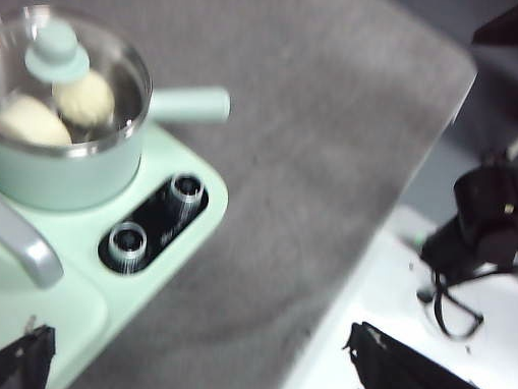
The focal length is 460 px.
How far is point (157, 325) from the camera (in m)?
0.451
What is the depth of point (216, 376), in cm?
43.8
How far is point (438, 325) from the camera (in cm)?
51.2
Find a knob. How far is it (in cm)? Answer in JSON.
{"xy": [127, 239], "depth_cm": 40.6}
